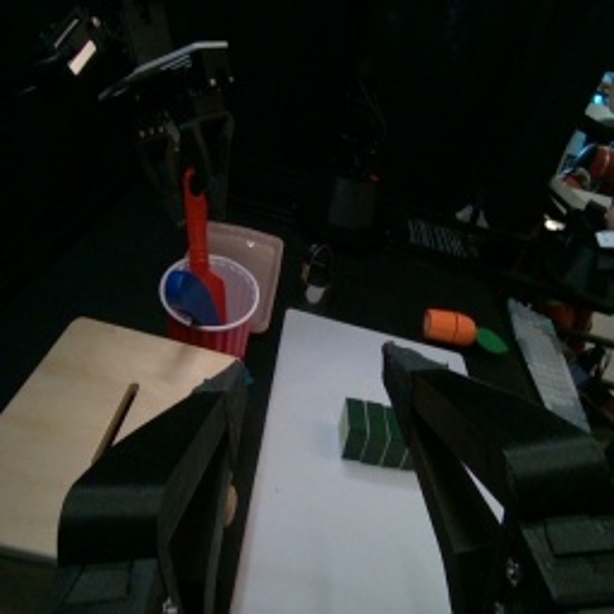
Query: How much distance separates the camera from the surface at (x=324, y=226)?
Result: Approximately 71.1 cm.
